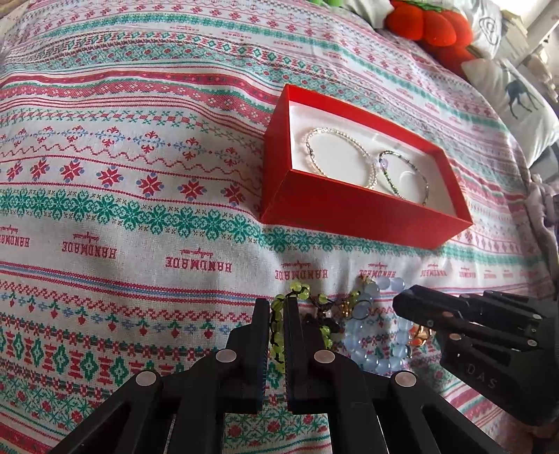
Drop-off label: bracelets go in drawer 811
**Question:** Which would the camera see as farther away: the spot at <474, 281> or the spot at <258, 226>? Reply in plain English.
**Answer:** In this photo, of the spot at <474, 281> and the spot at <258, 226>, the more distant one is the spot at <474, 281>.

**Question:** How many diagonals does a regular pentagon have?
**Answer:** A regular pentagon has five diagonals.

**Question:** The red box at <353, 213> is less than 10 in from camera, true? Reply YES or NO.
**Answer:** YES.

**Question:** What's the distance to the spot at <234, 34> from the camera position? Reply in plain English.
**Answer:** The spot at <234, 34> lies at roughly 10 in from the camera.

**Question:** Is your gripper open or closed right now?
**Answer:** Nearly closed, with a narrow gap

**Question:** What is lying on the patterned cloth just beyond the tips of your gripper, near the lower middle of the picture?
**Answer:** Beaded jewelry

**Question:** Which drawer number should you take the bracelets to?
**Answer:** The bracelets should go to drawer 811.

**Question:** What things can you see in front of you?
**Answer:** I can see a red box with two bracelets in it, some beaded jewelry, a patterned cloth, cushions and a black mechanical device at the right.

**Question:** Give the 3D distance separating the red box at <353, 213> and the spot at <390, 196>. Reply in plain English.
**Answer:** distance from the red box at <353, 213> to the spot at <390, 196> is roughly 1 in

